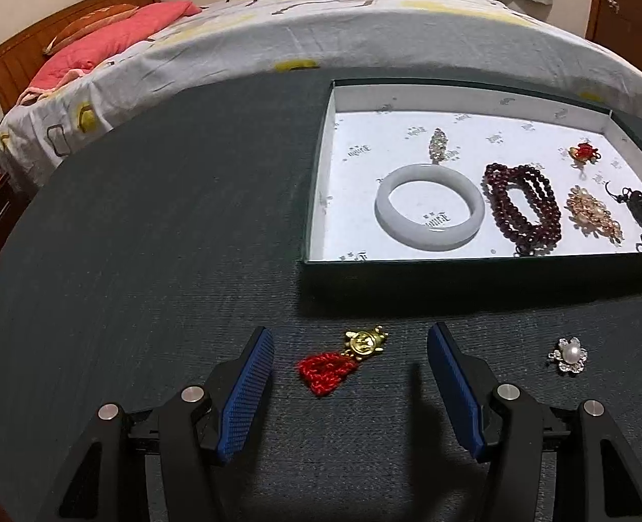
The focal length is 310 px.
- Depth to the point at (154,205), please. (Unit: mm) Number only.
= 237
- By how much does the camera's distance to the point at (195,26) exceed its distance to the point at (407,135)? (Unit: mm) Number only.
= 389
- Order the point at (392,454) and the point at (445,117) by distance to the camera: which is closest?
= point at (392,454)
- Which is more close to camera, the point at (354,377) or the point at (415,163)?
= point at (354,377)
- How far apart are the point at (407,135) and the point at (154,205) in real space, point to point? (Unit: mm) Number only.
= 224
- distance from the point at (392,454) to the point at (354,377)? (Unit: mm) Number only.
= 40
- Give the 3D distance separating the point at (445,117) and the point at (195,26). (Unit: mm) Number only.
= 796
